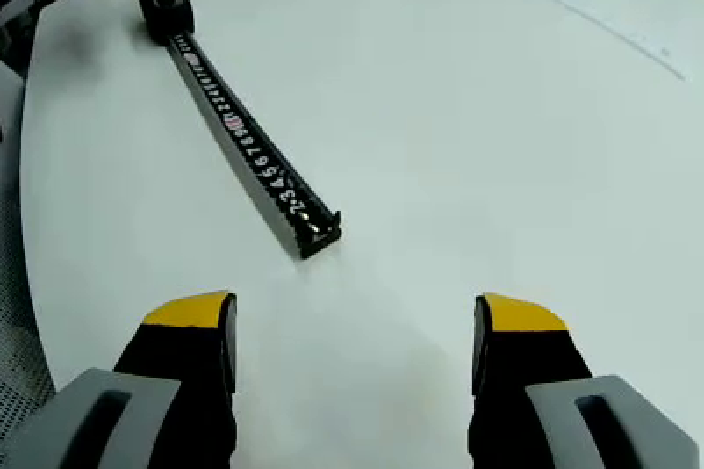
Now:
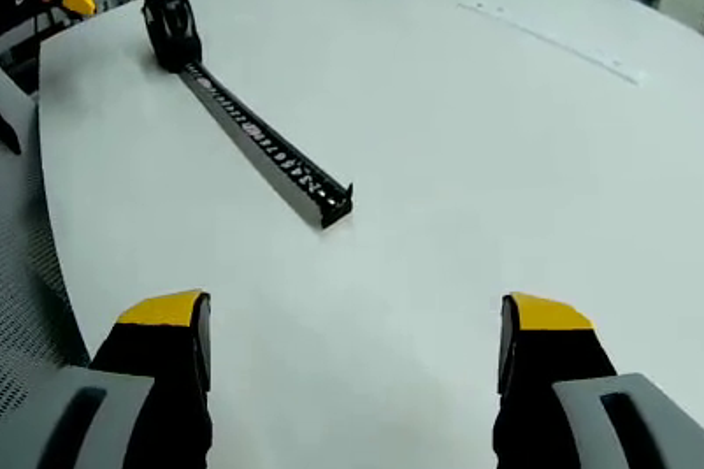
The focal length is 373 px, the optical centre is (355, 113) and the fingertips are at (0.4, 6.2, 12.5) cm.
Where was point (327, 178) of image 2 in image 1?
[313, 197]
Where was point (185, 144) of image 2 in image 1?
[161, 134]
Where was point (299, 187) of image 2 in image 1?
[278, 204]
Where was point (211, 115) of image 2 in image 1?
[193, 98]
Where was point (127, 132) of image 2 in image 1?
[105, 116]
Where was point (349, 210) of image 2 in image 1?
[335, 237]
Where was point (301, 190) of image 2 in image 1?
[279, 210]
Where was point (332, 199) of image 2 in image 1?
[316, 225]
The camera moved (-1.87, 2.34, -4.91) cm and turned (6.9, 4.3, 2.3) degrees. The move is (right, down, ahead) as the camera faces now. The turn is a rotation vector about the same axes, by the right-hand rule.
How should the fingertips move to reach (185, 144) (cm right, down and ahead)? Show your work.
Match in image 1: (161, 134)
Lens distortion: too large to triangulate
Estimated depth ≈ 27.8 cm
Right of the camera ≈ -13.7 cm
Down from the camera ≈ 2.6 cm
From the fingertips = (right, down, depth) - fingertips = (-13.7, 2.6, 27.8) - (0.4, 6.2, 12.5) = (-14.1, -3.6, 15.3) cm
Is that point where the fingertips would close? no
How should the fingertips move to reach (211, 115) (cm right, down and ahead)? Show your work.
Match in image 1: (193, 98)
Lens distortion: small
With the camera's turn undone = (193, 98) rotated by (-6.9, -4.3, -2.3) degrees = (158, 151)
Disparity in x = 158 - 211 = -53 px
Pixels from centre = 158 - 355 = -197 px
Depth = (focal length · move right - pixels from centre · move ahead) / disparity = (373 · (-1.87) - (-197) · (-4.91)) / (-53) = (-697.51 - 967.27) / (-53) = -1664.78 / (-53) = 31.4 cm
Right of the camera ≈ -12.7 cm
Down from the camera ≈ 0.2 cm
From the fingertips = (right, down, depth) - fingertips = (-12.7, 0.2, 31.4) - (0.4, 6.2, 12.5) = (-13.1, -6.0, 18.9) cm
Is that point where the fingertips would close? no
